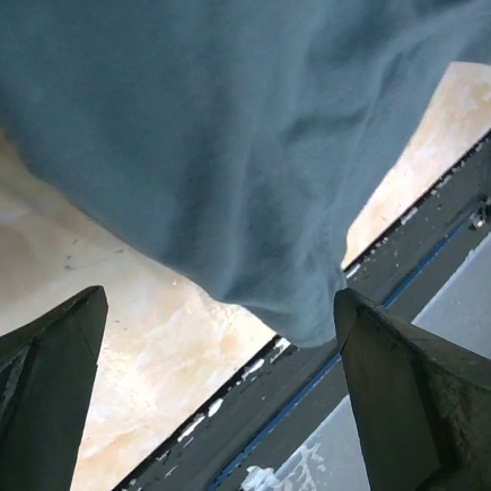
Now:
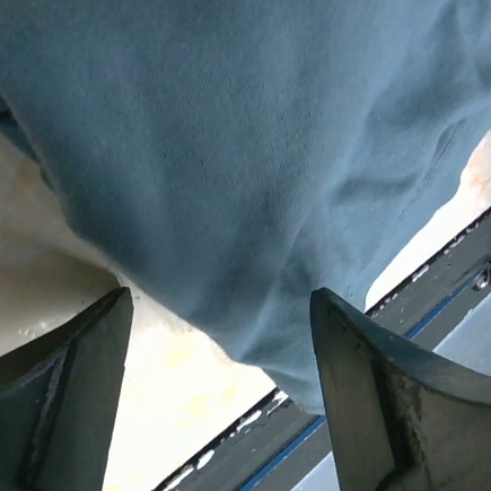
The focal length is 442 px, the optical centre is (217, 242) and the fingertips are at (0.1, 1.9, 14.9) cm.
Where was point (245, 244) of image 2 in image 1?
[196, 180]
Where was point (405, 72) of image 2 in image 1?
[337, 11]
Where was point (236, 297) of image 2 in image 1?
[202, 235]
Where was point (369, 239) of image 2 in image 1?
[330, 175]
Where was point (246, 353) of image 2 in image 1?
[226, 292]
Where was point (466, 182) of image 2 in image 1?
[441, 119]
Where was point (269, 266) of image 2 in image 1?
[225, 200]
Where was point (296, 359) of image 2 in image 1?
[273, 292]
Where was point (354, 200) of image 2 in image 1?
[307, 138]
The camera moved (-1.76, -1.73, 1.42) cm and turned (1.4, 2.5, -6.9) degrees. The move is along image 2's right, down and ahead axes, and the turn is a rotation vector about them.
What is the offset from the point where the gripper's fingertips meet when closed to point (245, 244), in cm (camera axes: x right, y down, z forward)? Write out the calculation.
Match in image 1: (196, 180)
Lens distortion: small
Without the rotation = (196, 180) rotated by (-1.4, -2.5, 6.9) degrees = (184, 188)
Shift in x = 184 - 245 = -61 px
Pixels from centre = 184 - 217 = -33 px
Depth = (focal length · move right - pixels from centre · move ahead) / shift = (442 · (-1.76) - (-33) · 1.42) / (-61) = (-777.92 - (-46.86)) / (-61) = -731.06 / (-61) = 12.0 cm
Right of the camera = (x - centre x) · depth / focal length = (245 - 217) · 12.0 / 442 = 0.8 cm
Down from the camera = (y - centre y) · depth / focal length = (244 - 242) · 12.0 / 442 = 0.1 cm
Offset = (right, down, depth) - fingertips = (0.8, 0.1, 12.0) - (0.1, 1.9, 14.9) = (0.7, -1.8, -2.9) cm
If I closed now, would that point be between the fingertips? no
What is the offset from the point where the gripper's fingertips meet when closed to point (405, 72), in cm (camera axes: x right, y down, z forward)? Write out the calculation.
Match in image 1: (337, 11)
Lens distortion: small
Without the rotation = (337, 11) rotated by (-1.4, -2.5, 6.9) degrees = (341, 42)
Shift in x = 341 - 405 = -64 px
Pixels from centre = 341 - 217 = 124 px
Depth = (focal length · move right - pixels from centre · move ahead) / shift = (442 · (-1.76) - 124 · 1.42) / (-64) = (-777.92 - 176.08) / (-64) = -954 / (-64) = 14.9 cm
Right of the camera = (x - centre x) · depth / focal length = (405 - 217) · 14.9 / 442 = 6.3 cm
Down from the camera = (y - centre y) · depth / focal length = (72 - 242) · 14.9 / 442 = -5.7 cm
Offset = (right, down, depth) - fingertips = (6.3, -5.7, 14.9) - (0.1, 1.9, 14.9) = (6.2, -7.6, 0.0) cm
If I closed now, would that point be between the fingertips? no
